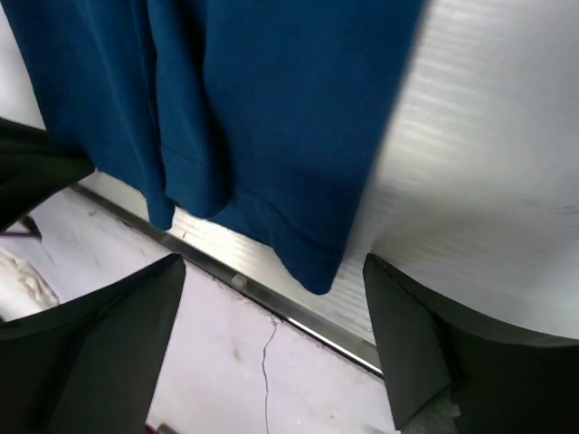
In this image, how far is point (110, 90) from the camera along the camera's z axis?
0.557 feet

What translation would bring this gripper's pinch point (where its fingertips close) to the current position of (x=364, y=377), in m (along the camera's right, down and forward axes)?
(0.046, 0.067, 0.040)

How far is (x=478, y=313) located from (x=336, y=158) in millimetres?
64

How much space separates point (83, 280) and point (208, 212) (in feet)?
1.025

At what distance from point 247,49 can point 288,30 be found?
0.057 feet

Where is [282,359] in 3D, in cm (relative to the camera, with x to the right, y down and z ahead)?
(-0.5, 8.9, 22.9)

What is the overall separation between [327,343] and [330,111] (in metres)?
0.129

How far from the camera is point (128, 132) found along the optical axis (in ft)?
0.530

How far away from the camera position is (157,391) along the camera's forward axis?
1.674ft

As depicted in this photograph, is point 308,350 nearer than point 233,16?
No

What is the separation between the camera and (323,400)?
0.755 ft

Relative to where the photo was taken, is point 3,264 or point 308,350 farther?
point 3,264

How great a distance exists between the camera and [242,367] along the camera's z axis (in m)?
0.276

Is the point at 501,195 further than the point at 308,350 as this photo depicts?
No

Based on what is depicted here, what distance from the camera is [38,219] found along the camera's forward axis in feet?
1.183

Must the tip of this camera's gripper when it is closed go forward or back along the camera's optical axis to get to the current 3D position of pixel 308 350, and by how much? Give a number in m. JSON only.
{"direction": "forward", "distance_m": 0.055}

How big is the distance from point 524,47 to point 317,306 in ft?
0.442

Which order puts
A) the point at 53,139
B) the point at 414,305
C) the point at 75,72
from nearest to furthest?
the point at 414,305, the point at 75,72, the point at 53,139

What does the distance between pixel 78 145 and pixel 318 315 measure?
0.563ft

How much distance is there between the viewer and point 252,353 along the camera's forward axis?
0.821ft

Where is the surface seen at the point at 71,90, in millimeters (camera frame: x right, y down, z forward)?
(-117, -70, 188)

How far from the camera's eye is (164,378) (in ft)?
1.455

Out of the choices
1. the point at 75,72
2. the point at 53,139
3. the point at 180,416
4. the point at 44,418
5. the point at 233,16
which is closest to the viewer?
the point at 44,418

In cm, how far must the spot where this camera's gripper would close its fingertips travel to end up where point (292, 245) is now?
1.2

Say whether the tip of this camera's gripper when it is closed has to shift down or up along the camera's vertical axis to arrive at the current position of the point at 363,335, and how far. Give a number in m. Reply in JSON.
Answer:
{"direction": "down", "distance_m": 0.039}

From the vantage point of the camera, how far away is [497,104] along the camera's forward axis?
3.50 inches

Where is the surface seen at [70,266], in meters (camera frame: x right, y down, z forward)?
(-0.246, 0.049, 0.393)
